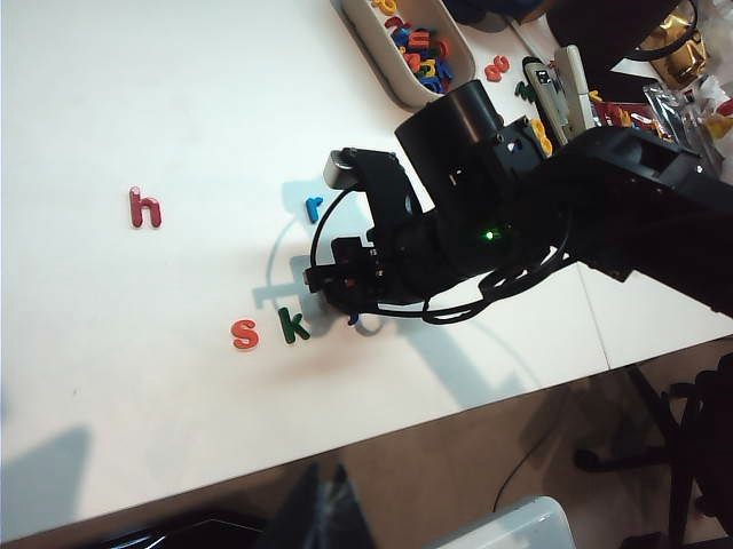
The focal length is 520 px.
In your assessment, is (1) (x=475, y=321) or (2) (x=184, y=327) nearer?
(2) (x=184, y=327)

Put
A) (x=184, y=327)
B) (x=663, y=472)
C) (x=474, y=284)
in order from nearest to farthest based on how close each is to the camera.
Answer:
(x=184, y=327) → (x=474, y=284) → (x=663, y=472)

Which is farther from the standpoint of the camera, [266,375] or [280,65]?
[280,65]

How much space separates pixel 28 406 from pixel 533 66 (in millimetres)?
704

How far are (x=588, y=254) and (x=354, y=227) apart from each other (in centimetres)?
28.1

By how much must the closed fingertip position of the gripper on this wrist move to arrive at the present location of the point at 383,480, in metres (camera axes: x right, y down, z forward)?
(0.027, 0.488, 1.240)

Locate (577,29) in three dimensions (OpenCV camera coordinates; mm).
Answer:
(303, -371, 785)

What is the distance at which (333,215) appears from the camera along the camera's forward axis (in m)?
0.505

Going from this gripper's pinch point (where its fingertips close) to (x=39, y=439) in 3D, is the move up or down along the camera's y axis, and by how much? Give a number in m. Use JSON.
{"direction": "down", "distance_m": 0.069}

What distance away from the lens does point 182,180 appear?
1.437ft

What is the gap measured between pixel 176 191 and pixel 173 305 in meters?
0.098

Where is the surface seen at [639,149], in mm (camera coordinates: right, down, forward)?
(131, -63, 261)

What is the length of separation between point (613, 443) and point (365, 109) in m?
1.668

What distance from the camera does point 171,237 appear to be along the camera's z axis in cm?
42.0

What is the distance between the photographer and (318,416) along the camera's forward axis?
1.440ft

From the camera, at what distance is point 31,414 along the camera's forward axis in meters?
0.342

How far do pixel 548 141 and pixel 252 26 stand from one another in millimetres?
410

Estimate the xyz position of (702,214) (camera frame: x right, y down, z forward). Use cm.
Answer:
(14.3, -2.7, 22.9)

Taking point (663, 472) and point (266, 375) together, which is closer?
point (266, 375)

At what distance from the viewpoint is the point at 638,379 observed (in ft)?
5.971

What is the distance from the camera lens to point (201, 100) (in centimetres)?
46.8

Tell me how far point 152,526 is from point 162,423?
780mm

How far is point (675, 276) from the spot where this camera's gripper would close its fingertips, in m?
0.215

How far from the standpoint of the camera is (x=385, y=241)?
38.0 cm

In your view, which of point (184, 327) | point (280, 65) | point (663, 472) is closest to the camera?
point (184, 327)

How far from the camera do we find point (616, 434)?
1819mm

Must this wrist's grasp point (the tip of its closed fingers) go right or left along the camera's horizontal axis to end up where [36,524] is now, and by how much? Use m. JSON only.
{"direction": "left", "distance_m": 0.205}
